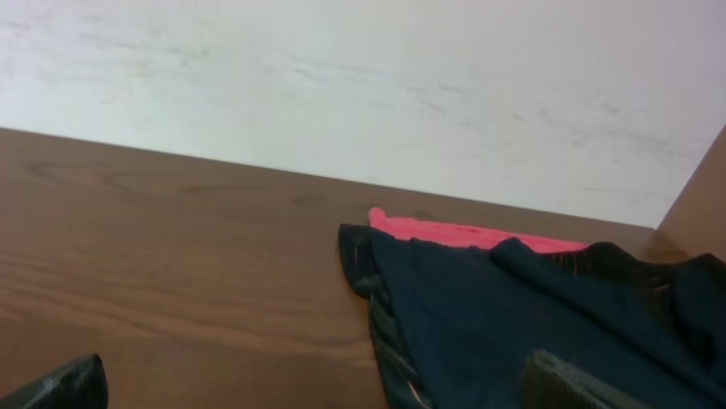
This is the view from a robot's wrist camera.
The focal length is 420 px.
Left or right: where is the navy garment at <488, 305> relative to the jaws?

right

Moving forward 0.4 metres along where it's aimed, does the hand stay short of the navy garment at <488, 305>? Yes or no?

no

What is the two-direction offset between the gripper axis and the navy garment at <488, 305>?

0.159 metres to the right, 0.145 metres down

